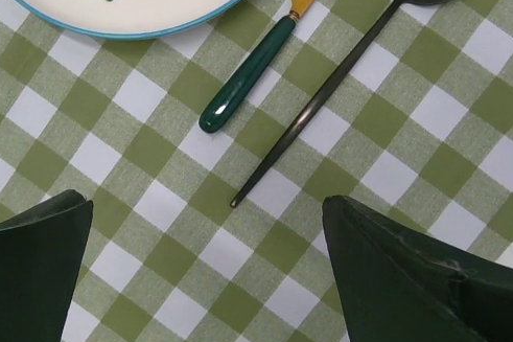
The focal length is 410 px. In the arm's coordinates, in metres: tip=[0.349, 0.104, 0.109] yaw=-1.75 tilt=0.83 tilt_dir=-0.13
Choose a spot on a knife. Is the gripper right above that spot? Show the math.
Knife: at (227, 107)
Where the gripper would land: (216, 174)
Offset right in the image: about 0.006 m
Offset up in the image: about 0.040 m
Image right, in the arm's axes = (cos(yaw), sin(yaw)) = (cos(-1.75), sin(-1.75)) = (-0.178, -0.984)
Image up, in the arm's axes = (-sin(yaw), cos(yaw)) = (0.984, -0.178)
Move = offset right * image right + offset up * image up = 0.006 * (-0.178, -0.984) + 0.040 * (0.984, -0.178) = (0.038, -0.013) m
New position = tip + move = (0.349, 0.104) + (0.038, -0.013) = (0.387, 0.091) m
Length of the move = sqrt(0.038^2 + (-0.013)^2) = 0.040 m
Lined up (within 0.02 m)? 0.040 >= 0.02, so no
